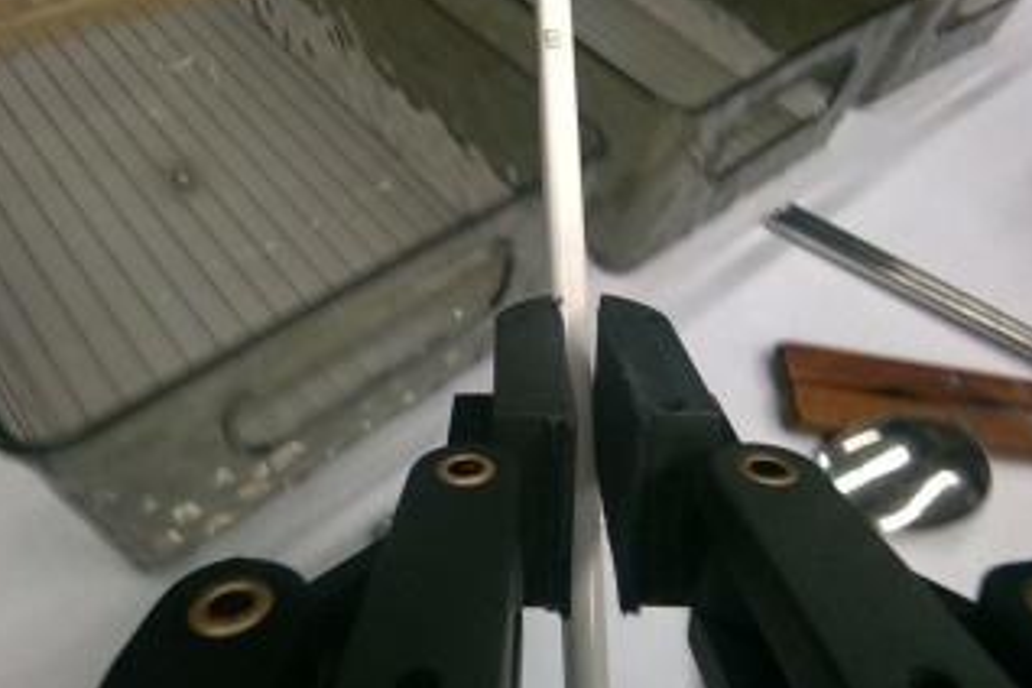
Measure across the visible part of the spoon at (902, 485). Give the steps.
Actual span ≈ 3.3 cm
Edges: (902, 420), (902, 527)
Span in pixels = 527 − 420 = 107 px
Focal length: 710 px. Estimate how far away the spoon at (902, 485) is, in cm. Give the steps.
Depth = focal length × actual span ÷ span in pixels = 710 × 3.3 ÷ 107 = 21.9 cm
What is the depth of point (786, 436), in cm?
23.4
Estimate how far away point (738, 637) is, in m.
0.066
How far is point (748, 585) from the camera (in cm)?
6.1
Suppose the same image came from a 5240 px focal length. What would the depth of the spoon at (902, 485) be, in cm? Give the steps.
Depth = focal length × actual span ÷ span in pixels = 5240 × 3.3 ÷ 107 = 161.6 cm
